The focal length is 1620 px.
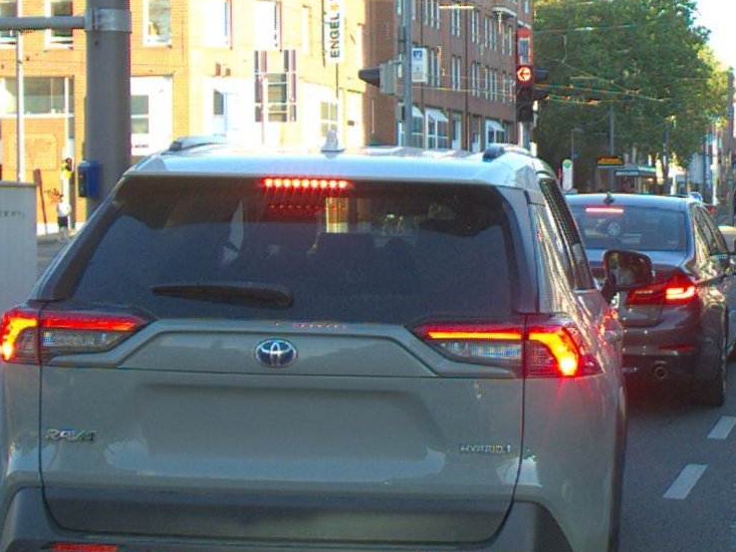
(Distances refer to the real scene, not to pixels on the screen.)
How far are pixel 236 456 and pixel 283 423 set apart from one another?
0.16m

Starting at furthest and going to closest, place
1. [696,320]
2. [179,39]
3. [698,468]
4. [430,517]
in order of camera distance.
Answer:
[179,39] > [696,320] > [698,468] > [430,517]

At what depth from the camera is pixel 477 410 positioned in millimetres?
4282

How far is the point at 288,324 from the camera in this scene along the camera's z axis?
4307 mm

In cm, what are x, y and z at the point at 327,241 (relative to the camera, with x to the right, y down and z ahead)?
(-10, -9, 434)

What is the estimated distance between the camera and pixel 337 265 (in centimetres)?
425

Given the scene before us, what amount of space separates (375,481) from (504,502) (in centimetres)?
34

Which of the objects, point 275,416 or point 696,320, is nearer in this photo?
point 275,416

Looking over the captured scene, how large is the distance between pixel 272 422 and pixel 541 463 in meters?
0.71

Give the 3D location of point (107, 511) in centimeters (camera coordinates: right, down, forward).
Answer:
(-67, 58, 440)

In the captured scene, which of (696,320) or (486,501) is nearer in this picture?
(486,501)

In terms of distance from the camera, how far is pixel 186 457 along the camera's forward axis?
438cm

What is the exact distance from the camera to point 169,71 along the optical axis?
71.0 m

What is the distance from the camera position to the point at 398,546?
4139 mm

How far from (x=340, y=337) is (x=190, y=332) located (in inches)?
15.5

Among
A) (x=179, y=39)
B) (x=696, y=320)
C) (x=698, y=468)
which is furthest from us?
(x=179, y=39)

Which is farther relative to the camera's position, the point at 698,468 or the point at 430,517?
the point at 698,468

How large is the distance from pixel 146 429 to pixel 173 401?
97 mm

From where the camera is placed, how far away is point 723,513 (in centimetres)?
785

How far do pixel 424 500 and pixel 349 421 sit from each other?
0.27 meters

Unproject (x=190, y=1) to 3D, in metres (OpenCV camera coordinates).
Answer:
(-7.56, -11.24, 70.70)

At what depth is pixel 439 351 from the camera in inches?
168

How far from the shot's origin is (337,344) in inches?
169
